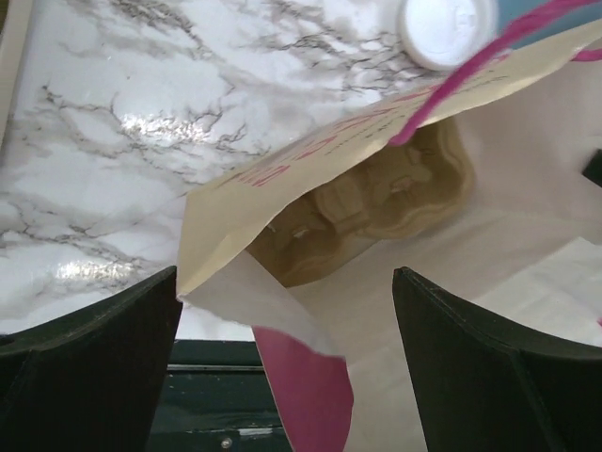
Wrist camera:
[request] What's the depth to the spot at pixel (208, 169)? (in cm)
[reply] It's about 35.1 centimetres away.
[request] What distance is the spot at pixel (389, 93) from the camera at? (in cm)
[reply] Close to 38.4 centimetres.
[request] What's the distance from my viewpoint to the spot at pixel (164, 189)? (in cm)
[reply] 34.4 centimetres from the camera.
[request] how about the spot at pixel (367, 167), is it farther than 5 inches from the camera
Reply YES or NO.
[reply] YES
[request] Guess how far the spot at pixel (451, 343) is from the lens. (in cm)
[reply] That's 9.1 centimetres.
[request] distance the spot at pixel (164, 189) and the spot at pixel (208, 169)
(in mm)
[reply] Around 45 millimetres, point to point.
